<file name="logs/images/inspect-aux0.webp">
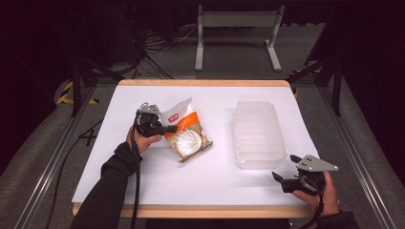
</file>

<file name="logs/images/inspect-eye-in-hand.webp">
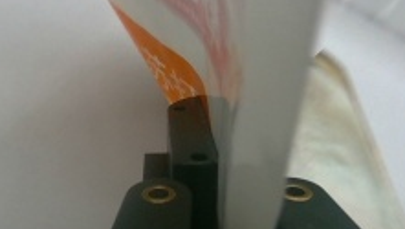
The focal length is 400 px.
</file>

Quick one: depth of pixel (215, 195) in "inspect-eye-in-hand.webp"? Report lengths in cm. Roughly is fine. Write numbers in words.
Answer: Eight centimetres.
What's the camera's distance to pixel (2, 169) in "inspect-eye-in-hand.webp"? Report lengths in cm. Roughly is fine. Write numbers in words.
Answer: Fourteen centimetres.
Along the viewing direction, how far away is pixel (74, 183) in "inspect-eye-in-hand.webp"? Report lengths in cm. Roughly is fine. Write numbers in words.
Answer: Fifteen centimetres.
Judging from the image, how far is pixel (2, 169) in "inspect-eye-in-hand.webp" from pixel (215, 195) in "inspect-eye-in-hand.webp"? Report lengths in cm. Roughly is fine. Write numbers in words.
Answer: Ten centimetres.
